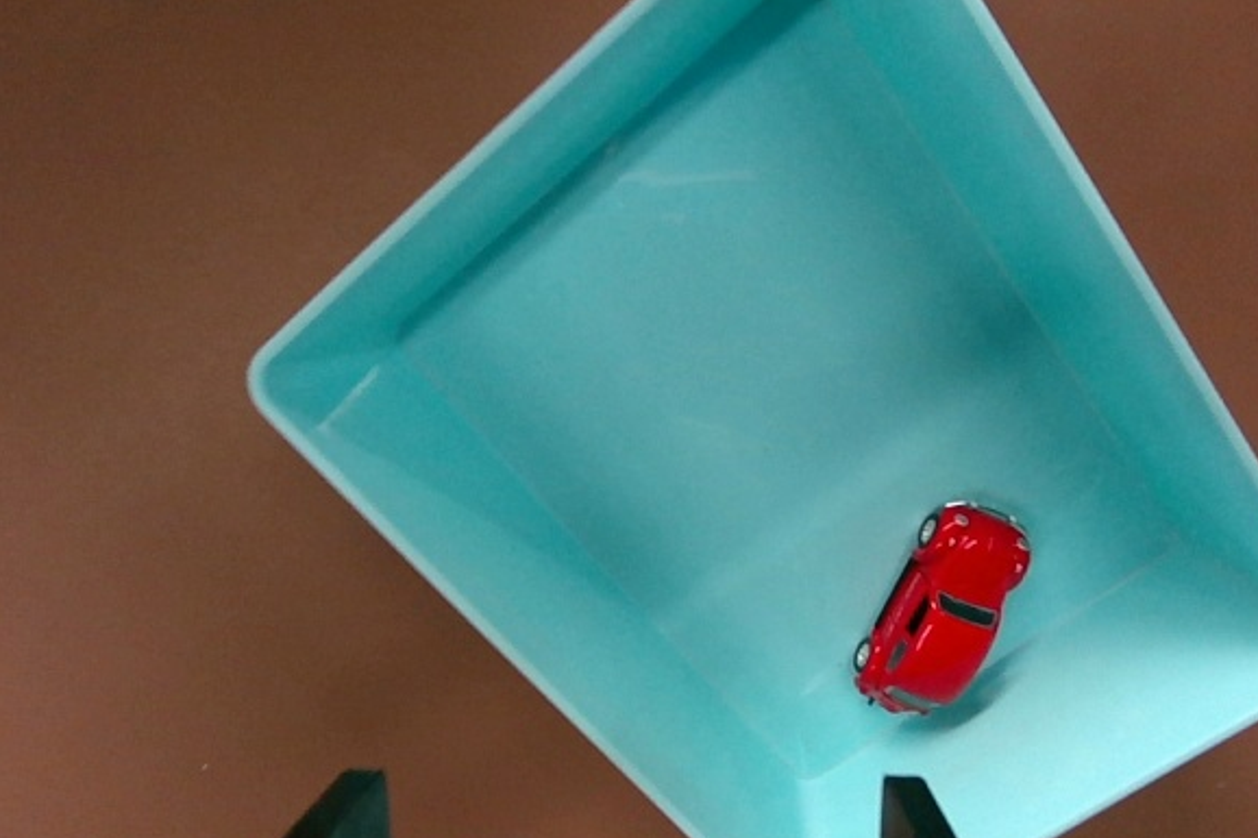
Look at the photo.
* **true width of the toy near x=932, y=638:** 4.5 cm
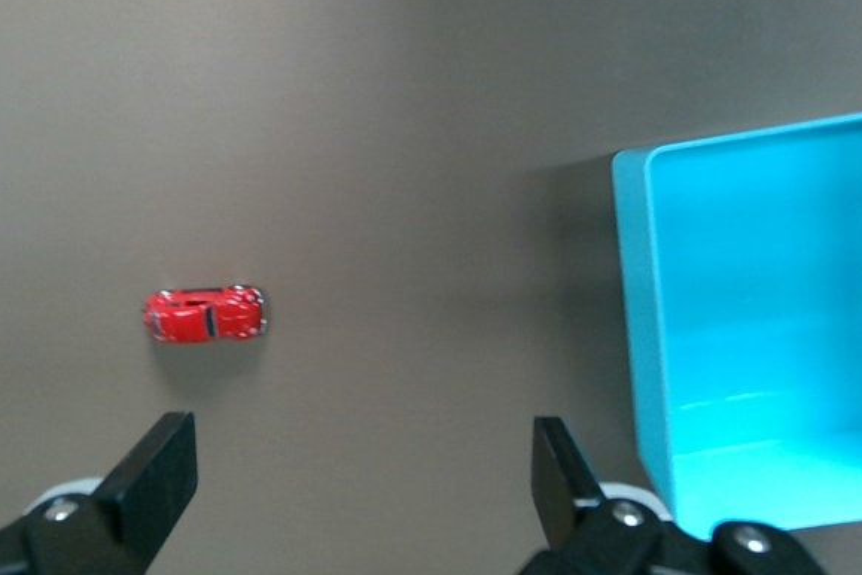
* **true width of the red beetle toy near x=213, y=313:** 4.1 cm
